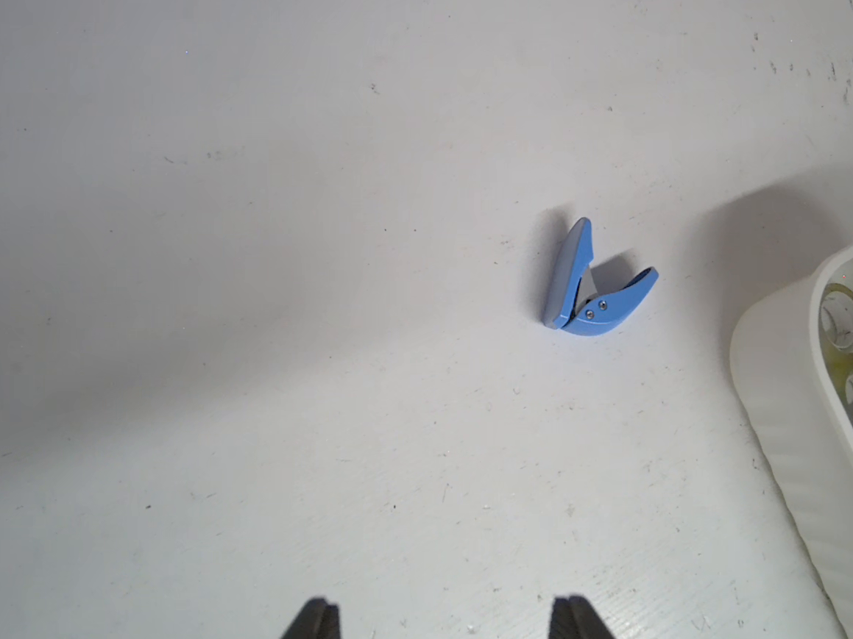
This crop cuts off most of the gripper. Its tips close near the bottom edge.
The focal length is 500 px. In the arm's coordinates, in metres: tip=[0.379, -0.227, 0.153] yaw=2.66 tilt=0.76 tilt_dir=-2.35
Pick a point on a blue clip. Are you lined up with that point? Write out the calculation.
Blue clip: at (586, 313)
Where the gripper would land if it went straight down: (365, 533)
Gap right in the picture: about 0.105 m
Gap up in the picture: about 0.099 m
Picture right, in the arm's axes = (cos(yaw), sin(yaw)) = (cos(2.66), sin(2.66)) = (-0.886, 0.463)
Picture up, in the arm's axes = (-sin(yaw), cos(yaw)) = (-0.463, -0.886)
Move = gap right * picture right + gap up * picture up = 0.105 * (-0.886, 0.463) + 0.099 * (-0.463, -0.886) = (-0.139, -0.039) m
New position = tip + move = (0.379, -0.227) + (-0.139, -0.039) = (0.240, -0.266) m
Distance to move = sqrt((-0.139)^2 + (-0.039)^2) = 0.144 m
Lined up (within 0.02 m)? 0.144 >= 0.02, so no
